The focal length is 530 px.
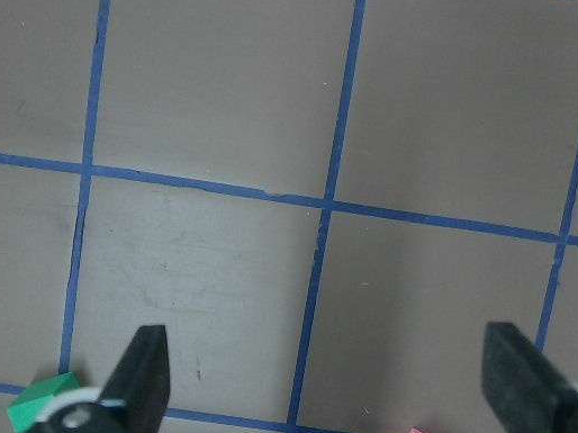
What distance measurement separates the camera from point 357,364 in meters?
0.538

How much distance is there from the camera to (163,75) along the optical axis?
0.496m

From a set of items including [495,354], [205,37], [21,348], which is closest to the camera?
[495,354]

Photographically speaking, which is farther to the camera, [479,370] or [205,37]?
[479,370]

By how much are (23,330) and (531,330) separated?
0.512 meters

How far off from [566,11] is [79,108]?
471mm

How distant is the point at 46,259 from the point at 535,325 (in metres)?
0.494

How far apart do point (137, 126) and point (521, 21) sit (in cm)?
37.8

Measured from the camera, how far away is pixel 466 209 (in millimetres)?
518

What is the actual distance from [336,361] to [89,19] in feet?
1.342

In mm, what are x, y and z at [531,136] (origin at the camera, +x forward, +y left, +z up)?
(510, -235, 78)

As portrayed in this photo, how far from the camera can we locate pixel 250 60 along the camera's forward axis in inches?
19.50

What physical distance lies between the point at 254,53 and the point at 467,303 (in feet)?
1.059

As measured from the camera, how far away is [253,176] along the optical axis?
51.0 centimetres

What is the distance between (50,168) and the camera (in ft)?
1.658

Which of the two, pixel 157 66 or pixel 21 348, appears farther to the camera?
pixel 21 348

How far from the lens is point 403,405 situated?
54.4 cm

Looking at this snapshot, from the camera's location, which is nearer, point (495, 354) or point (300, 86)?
point (495, 354)

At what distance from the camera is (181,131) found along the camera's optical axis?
0.503 m

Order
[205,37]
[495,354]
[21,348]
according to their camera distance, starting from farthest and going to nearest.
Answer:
[21,348], [205,37], [495,354]

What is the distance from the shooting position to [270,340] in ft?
1.747

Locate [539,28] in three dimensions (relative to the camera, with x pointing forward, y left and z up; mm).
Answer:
(496, -238, 178)

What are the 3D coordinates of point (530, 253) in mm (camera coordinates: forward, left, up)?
(525, -240, -37)
